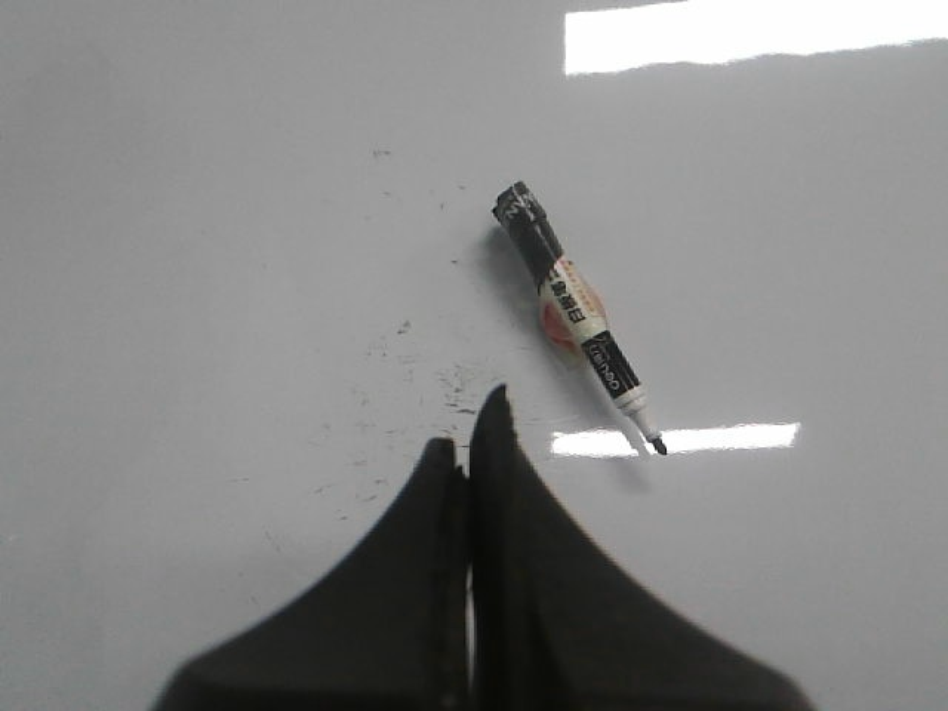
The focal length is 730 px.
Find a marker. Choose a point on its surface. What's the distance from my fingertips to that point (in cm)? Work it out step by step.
Where the fingertips would meet: at (472, 533), depth ≈ 11.6 cm
Marker: at (571, 307), depth ≈ 32.4 cm
Forward = object depth - fingertip depth = 32.4 - 11.6 = 20.8 cm
Right of the fingertips ≈ 4.3 cm
Down from the fingertips ≈ -4.1 cm
Straight-line distance = √(forward² + right² + down²) = √(20.8² + 4.3² + (-4.1)²) = 21.6 cm
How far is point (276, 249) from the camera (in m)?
0.36
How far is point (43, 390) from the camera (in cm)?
34.9
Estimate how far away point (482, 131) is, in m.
0.37
